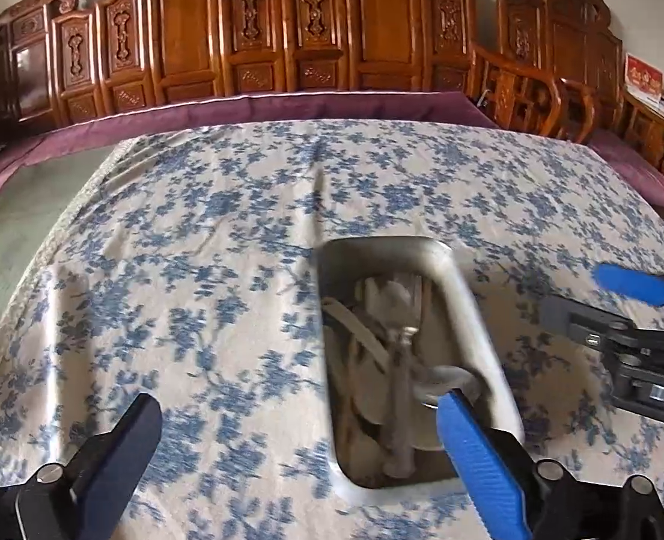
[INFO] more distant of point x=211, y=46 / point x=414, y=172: point x=211, y=46
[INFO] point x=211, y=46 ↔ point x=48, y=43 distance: 28.9 in
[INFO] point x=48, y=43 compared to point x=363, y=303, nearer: point x=363, y=303
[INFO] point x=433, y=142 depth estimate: 24.3 in
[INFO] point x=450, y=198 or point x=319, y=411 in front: point x=319, y=411
